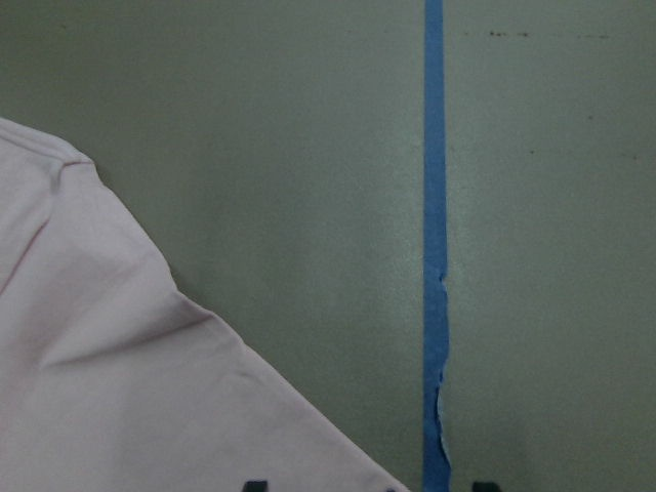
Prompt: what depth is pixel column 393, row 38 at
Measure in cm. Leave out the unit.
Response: 26.5

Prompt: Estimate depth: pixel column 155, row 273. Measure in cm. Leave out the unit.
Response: 20.5

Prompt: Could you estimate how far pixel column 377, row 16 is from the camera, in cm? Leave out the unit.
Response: 27.3

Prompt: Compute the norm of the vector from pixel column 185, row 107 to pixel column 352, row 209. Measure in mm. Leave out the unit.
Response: 107

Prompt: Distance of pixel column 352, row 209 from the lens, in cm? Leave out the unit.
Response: 21.6

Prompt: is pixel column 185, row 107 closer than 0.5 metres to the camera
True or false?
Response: true

